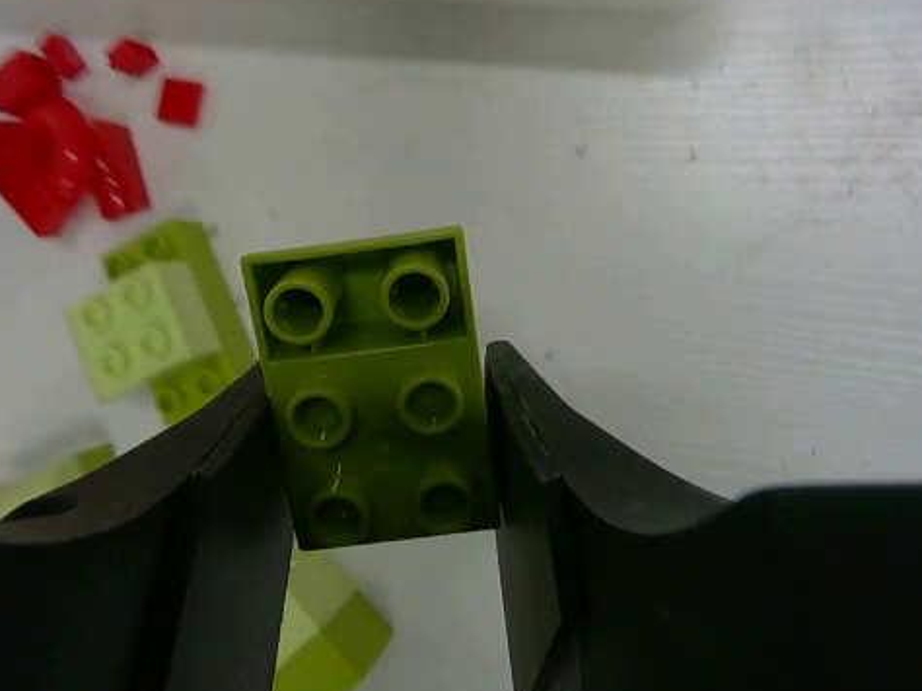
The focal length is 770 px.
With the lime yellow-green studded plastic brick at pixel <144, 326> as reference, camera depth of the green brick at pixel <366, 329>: closer.
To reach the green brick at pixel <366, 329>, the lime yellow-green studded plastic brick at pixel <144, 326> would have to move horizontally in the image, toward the right.
